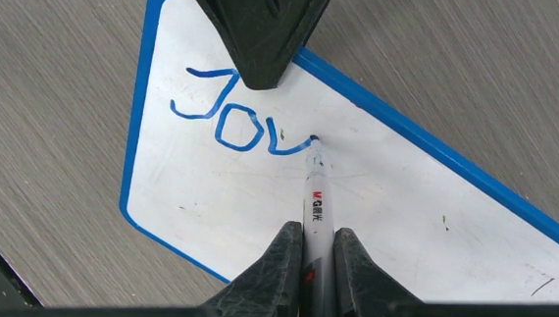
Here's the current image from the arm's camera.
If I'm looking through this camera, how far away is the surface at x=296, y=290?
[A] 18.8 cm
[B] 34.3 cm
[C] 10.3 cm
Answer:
[C]
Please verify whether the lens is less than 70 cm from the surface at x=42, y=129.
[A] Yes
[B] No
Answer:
[A]
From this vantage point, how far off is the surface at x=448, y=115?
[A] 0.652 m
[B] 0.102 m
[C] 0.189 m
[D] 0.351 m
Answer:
[D]
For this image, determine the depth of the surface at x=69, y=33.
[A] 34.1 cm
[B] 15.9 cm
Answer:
[A]
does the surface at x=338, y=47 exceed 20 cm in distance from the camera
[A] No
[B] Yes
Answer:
[B]
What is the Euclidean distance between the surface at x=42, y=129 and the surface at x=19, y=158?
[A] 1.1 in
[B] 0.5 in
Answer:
[A]
